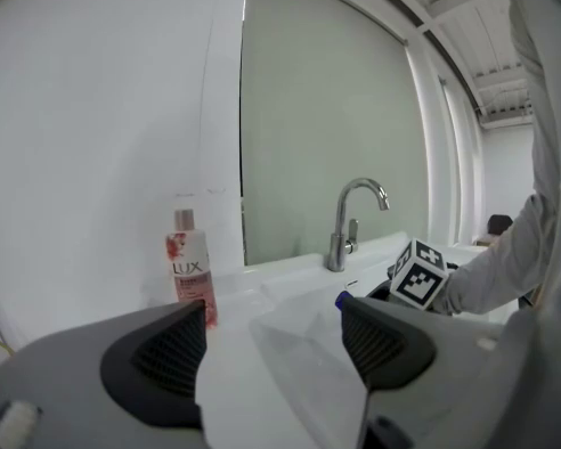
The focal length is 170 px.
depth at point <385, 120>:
84 centimetres
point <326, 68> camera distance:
64 centimetres
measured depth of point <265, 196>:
58 centimetres
